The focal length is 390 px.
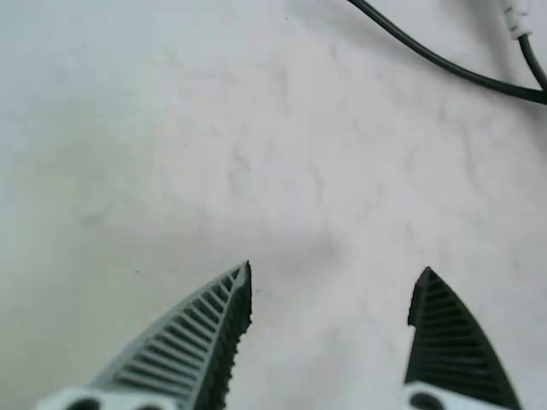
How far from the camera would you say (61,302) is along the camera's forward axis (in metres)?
0.183

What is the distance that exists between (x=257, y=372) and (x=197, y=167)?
0.093 m

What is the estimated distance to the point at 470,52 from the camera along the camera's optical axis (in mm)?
159

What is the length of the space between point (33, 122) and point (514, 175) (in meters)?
0.220

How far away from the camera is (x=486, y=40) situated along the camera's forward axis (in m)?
0.158

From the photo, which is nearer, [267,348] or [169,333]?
[169,333]

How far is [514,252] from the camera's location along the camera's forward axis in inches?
5.90

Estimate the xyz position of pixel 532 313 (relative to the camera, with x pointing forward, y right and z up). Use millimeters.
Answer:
(147, 98, -42)

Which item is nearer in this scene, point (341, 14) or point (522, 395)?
point (522, 395)

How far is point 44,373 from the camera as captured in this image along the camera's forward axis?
0.181 meters

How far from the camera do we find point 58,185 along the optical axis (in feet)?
0.617

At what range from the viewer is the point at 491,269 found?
0.495ft

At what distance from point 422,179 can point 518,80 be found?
0.054m

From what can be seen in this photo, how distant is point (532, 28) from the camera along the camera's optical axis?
0.155m

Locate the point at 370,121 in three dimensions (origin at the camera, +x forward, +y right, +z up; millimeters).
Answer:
(164, 41, 35)

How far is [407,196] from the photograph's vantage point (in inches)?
6.25

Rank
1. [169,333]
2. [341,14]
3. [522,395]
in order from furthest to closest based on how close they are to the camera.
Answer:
[341,14]
[522,395]
[169,333]

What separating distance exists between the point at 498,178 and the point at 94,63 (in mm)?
190

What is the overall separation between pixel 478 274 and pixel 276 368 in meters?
0.090

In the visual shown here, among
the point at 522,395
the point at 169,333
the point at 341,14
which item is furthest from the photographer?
the point at 341,14

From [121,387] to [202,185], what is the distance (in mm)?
109

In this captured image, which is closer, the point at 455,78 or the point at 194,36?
the point at 455,78

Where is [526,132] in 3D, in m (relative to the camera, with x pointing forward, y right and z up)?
(0.153, 0.099, 0.028)
